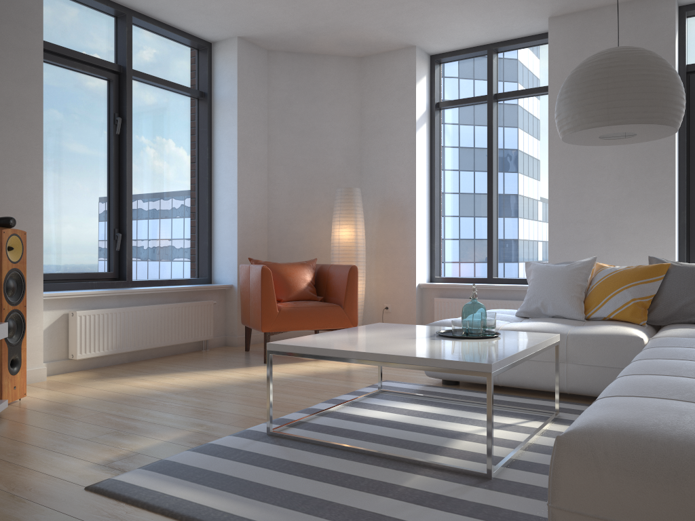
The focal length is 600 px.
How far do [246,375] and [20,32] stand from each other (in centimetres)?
279

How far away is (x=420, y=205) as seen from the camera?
6.15m

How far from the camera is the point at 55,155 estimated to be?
473 cm

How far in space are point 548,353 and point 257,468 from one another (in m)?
1.97

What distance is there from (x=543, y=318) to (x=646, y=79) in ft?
6.10

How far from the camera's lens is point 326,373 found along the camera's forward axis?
14.6 ft

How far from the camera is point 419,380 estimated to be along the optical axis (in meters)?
4.19

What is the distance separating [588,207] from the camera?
17.0 ft

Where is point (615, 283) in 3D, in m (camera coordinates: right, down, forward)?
(1.77, 0.15, 3.97)

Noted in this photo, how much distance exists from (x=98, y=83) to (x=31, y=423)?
122 inches

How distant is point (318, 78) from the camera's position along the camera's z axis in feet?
20.7

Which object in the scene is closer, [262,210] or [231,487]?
[231,487]

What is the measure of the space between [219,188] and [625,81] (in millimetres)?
4065

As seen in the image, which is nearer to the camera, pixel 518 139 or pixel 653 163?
pixel 653 163

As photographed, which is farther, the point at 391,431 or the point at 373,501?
the point at 391,431

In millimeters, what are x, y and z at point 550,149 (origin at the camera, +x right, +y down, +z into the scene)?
(1810, -988, 5359)

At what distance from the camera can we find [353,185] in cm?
639

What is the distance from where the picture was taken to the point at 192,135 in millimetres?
5941

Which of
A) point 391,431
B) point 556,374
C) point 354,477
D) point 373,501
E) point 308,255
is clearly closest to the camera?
point 373,501

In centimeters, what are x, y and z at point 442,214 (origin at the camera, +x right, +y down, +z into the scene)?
(101, -50, 641)

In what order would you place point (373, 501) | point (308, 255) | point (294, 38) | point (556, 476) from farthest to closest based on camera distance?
point (308, 255) > point (294, 38) > point (373, 501) > point (556, 476)

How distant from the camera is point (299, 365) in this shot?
4.75 meters

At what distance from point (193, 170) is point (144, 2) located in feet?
5.17
